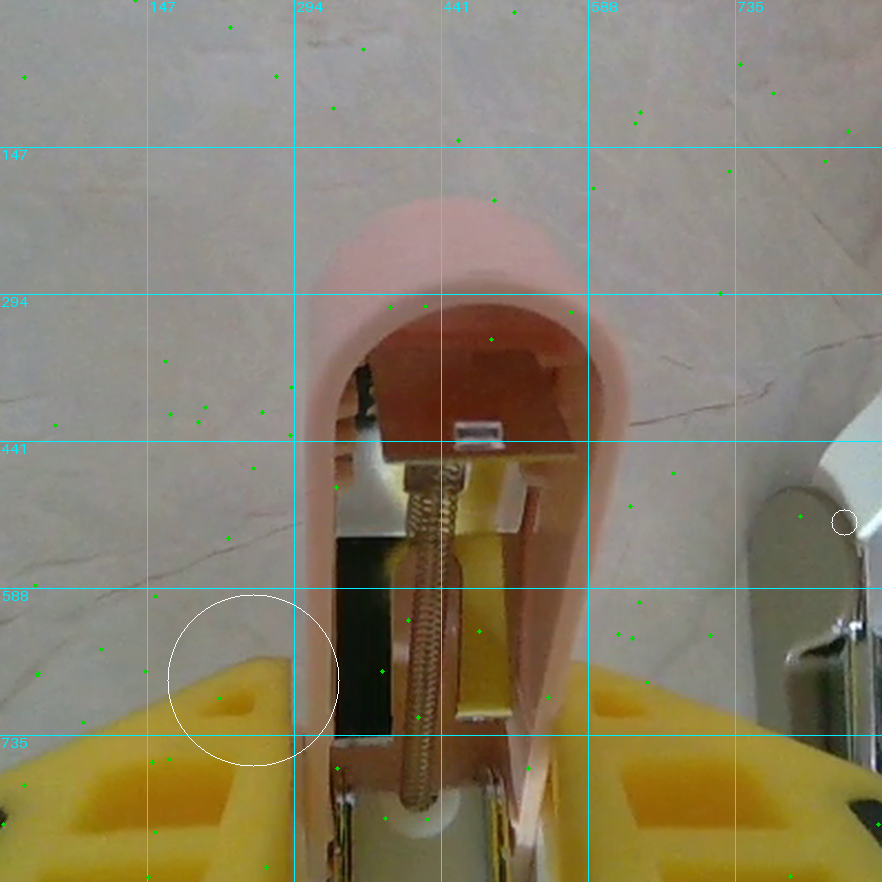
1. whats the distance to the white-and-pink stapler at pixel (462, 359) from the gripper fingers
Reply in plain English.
It measures 49 millimeters.
